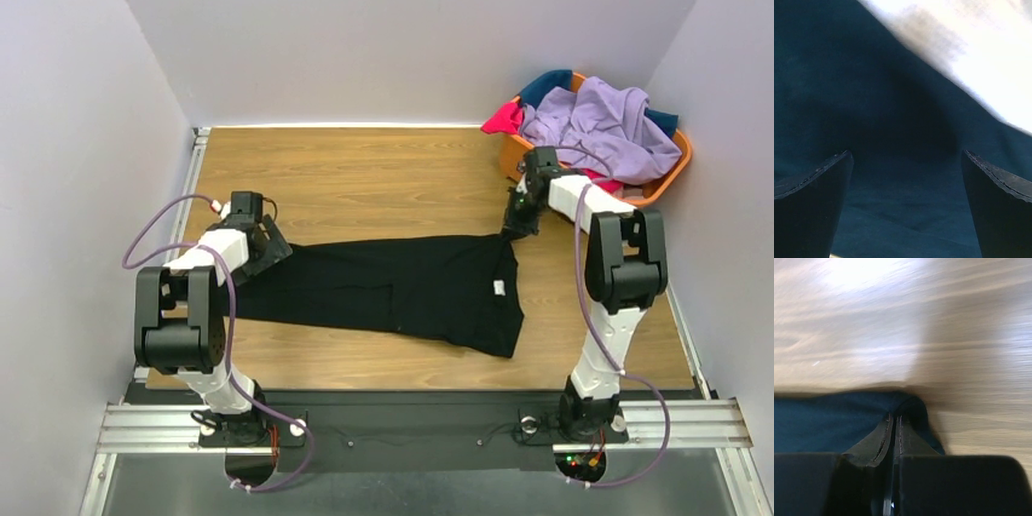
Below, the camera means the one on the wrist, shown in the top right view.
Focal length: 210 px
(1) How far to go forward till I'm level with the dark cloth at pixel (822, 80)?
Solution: Around 1.0 inches forward.
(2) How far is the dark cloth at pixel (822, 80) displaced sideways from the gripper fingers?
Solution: Looks like 2.1 inches left.
